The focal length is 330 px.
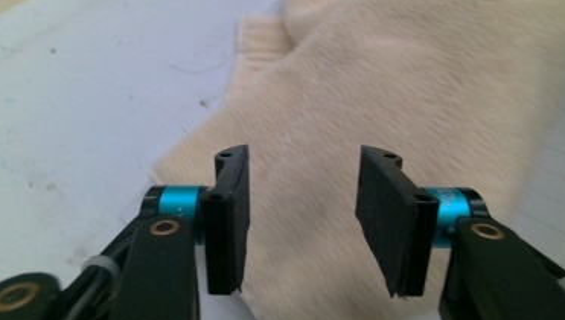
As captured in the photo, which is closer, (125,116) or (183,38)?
(125,116)

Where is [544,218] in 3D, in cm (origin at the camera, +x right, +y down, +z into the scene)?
(15.3, 3.4, 19.7)

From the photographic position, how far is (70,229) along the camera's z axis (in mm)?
192

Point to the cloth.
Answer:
[407,72]

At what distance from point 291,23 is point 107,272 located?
9.66 inches

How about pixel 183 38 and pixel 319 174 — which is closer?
pixel 319 174

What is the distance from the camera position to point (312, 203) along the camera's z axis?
0.549 ft

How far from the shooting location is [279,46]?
0.28 meters

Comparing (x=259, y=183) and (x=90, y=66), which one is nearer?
(x=259, y=183)

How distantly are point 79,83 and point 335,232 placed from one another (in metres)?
0.23

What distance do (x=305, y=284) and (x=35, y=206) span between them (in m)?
0.17

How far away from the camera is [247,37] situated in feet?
0.94

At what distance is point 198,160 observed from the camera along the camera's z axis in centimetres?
20.3

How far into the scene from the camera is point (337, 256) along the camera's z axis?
0.16 metres

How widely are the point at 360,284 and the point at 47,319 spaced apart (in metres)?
0.12

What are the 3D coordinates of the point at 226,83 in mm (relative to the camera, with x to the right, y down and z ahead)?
(-44, -60, 257)

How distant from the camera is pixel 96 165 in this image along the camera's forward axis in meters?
0.22

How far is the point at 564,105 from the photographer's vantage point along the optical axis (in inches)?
9.58
